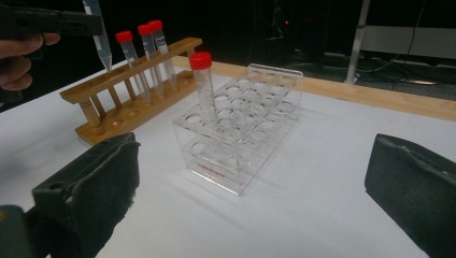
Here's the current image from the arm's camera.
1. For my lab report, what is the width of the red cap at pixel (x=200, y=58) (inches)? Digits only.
0.8
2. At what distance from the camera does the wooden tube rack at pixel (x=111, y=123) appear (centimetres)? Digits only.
35.7
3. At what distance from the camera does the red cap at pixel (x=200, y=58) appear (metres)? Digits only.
0.218
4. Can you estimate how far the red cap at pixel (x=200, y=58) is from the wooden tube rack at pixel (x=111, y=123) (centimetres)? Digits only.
21.5
